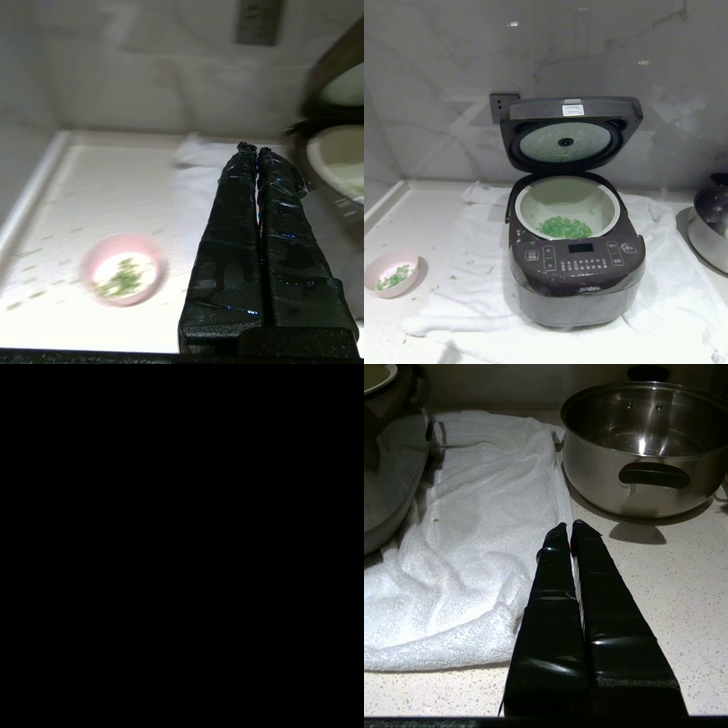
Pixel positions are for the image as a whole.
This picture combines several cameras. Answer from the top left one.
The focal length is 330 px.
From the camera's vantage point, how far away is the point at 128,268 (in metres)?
0.556

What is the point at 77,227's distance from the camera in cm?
62.8

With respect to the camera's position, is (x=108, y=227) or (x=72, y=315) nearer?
(x=72, y=315)

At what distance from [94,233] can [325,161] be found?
0.435 m

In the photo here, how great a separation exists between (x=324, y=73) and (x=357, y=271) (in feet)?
0.886

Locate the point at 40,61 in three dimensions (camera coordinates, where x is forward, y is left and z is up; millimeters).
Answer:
(691, 274, 236)

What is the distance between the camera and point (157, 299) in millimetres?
517

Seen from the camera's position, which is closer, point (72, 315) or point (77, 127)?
point (72, 315)

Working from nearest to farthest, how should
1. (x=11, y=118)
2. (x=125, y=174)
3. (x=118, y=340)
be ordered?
(x=118, y=340)
(x=11, y=118)
(x=125, y=174)

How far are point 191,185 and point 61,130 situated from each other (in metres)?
0.332

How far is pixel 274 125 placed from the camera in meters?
0.785

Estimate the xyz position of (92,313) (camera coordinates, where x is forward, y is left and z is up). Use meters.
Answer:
(0.502, 0.130, -0.194)

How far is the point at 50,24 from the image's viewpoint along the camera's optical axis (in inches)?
26.63

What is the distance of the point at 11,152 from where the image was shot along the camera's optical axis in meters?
0.591

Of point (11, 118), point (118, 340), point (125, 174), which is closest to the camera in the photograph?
point (118, 340)

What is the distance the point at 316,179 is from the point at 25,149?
509mm

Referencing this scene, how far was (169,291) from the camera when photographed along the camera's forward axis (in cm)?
52.7

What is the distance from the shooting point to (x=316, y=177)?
1.582 feet

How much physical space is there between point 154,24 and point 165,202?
1.145 ft

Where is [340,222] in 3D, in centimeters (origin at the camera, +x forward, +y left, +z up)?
(42.4, -21.4, -5.4)

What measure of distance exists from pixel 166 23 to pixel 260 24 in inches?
7.19

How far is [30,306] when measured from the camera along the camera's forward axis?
0.512 metres
